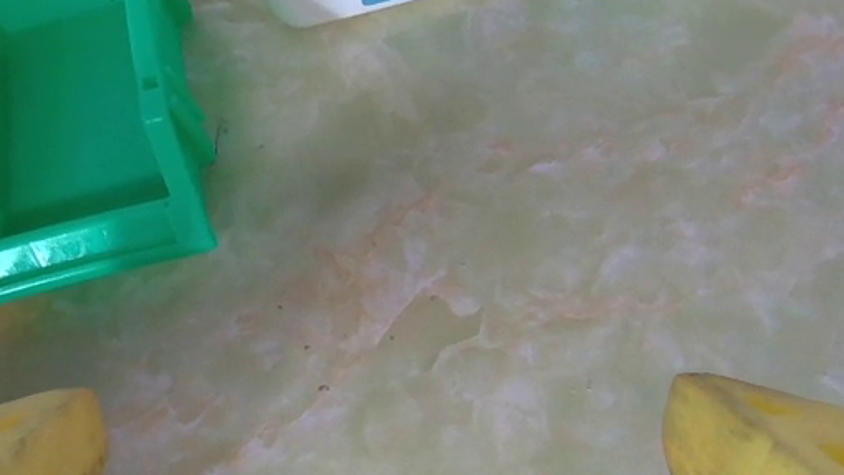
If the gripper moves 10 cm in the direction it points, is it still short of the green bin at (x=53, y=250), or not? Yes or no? yes
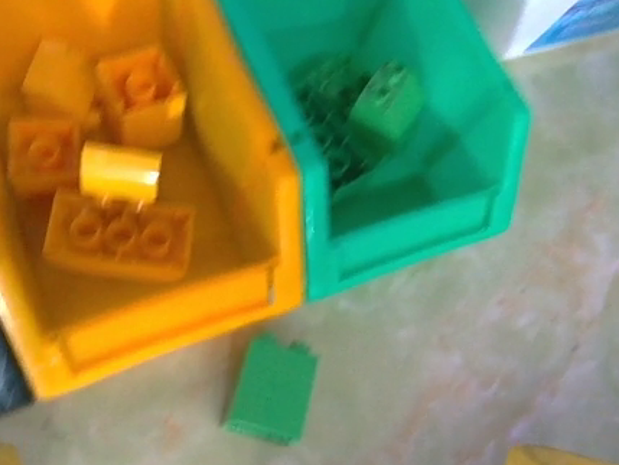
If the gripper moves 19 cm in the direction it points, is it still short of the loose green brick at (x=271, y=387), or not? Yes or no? no
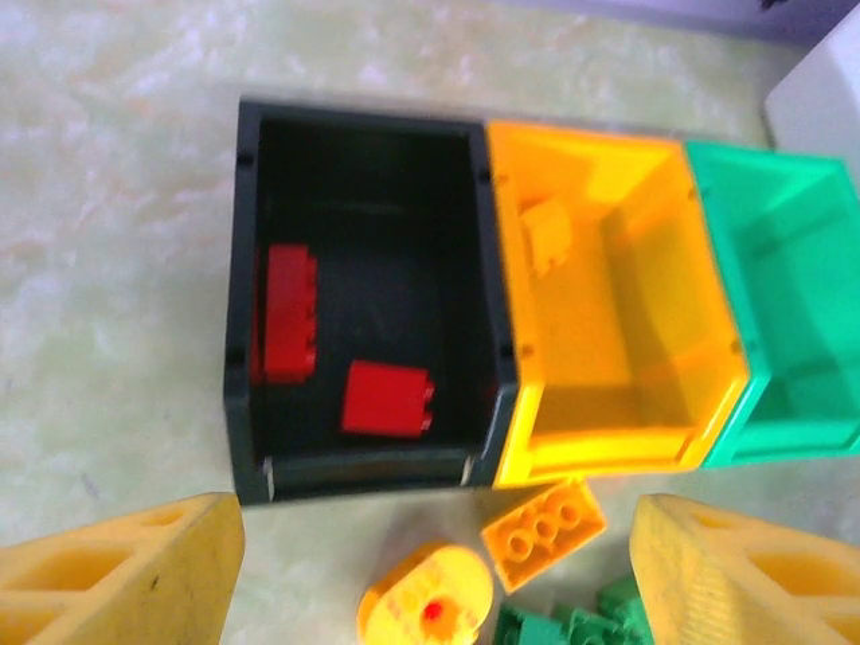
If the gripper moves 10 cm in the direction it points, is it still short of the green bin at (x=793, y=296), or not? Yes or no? yes
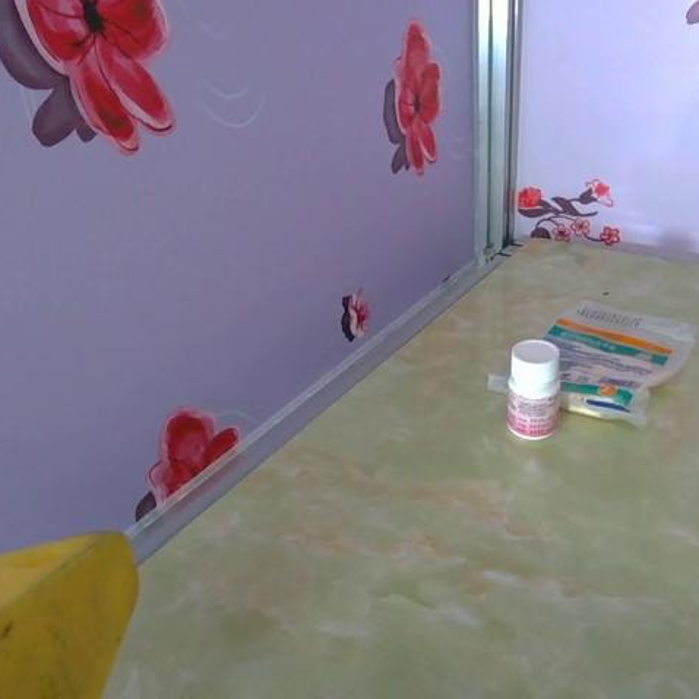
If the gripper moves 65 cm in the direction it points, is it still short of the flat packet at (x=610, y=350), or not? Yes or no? no
